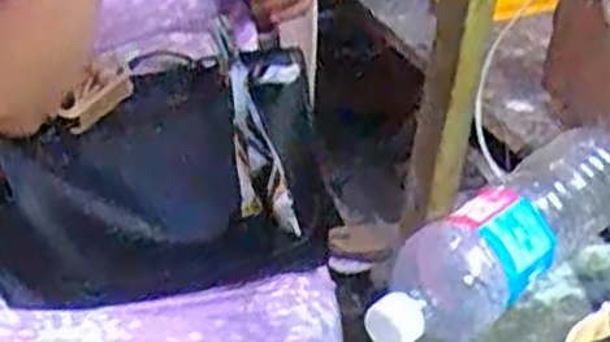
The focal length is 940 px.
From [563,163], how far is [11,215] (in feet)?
1.864

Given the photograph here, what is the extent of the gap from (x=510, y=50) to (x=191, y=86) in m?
0.376

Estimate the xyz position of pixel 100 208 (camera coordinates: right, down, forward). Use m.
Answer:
(-0.221, 0.041, 1.028)

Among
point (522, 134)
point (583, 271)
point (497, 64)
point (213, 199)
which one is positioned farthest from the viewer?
point (213, 199)

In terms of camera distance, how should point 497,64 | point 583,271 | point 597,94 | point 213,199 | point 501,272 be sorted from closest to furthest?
point 501,272 < point 583,271 < point 597,94 < point 497,64 < point 213,199

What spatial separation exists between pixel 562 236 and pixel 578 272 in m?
0.032

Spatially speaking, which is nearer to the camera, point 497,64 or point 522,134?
point 522,134

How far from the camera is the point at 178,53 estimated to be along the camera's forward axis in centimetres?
100.2

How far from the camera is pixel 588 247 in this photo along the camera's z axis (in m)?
0.703

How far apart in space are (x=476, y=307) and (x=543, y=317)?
7.0 centimetres

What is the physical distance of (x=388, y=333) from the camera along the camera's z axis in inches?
22.48

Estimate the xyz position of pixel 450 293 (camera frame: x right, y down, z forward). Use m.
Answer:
(0.098, 0.082, 0.626)

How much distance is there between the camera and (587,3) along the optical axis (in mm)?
831

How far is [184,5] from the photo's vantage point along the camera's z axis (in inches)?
38.14

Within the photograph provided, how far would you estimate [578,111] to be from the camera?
0.850 metres

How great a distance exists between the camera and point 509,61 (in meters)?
1.084

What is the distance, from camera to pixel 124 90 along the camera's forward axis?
100.4cm

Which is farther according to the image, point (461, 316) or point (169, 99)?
point (169, 99)

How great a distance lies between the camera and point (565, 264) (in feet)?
2.231

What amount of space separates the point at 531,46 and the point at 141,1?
1.586ft

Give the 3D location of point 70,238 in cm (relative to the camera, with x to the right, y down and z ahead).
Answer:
(-25.6, 7.4, 103.8)

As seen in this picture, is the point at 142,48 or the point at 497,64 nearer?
the point at 142,48

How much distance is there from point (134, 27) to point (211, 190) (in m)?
0.286
